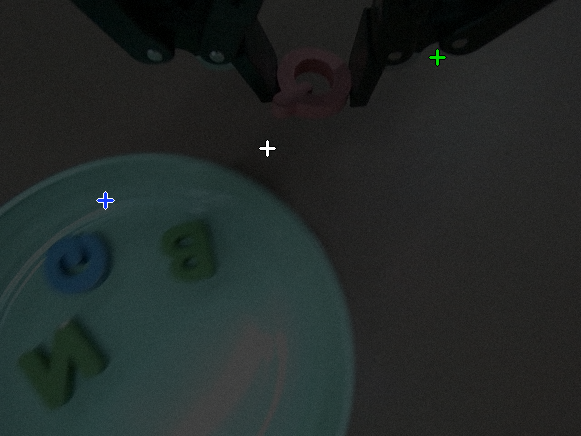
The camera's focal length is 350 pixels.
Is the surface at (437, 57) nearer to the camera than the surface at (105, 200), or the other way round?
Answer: The surface at (105, 200)
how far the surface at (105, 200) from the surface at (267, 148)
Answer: 9 cm
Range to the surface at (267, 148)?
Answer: 21 cm
